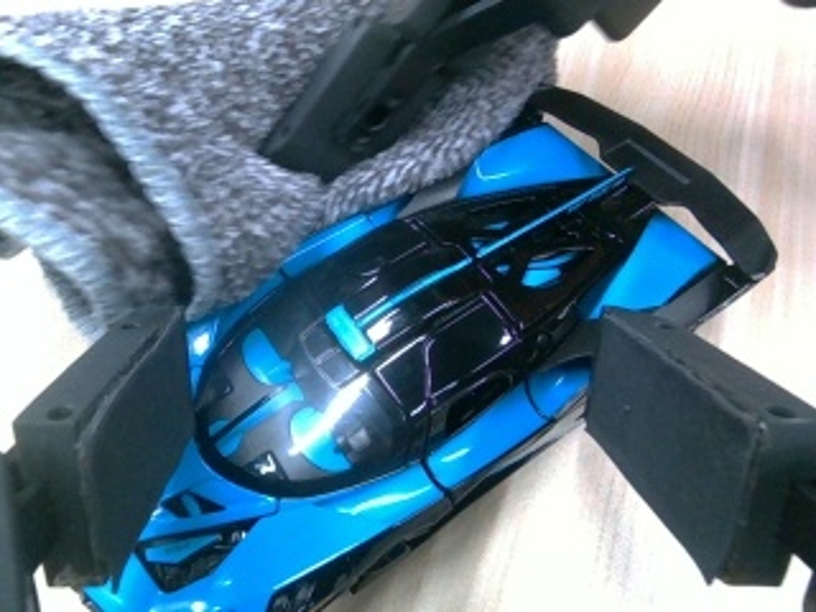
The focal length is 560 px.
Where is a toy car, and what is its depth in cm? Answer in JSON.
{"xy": [378, 396], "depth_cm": 9.7}
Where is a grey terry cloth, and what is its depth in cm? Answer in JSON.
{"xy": [72, 121], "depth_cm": 9.5}
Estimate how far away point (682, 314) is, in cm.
10.6
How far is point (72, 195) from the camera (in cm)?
9.2
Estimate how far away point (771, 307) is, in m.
0.141
